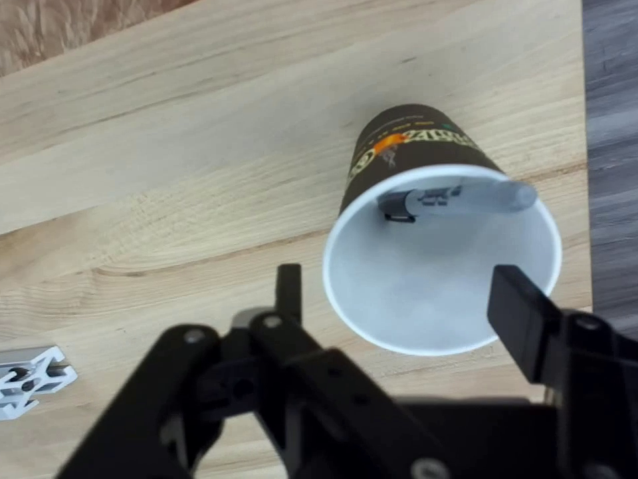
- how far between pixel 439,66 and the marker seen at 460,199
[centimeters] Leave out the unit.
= 9.7
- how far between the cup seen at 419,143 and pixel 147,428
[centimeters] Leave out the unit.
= 15.1
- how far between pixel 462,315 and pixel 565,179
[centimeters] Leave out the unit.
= 12.4
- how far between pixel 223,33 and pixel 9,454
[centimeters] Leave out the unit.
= 46.7
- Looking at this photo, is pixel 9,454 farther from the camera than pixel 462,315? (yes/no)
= Yes.
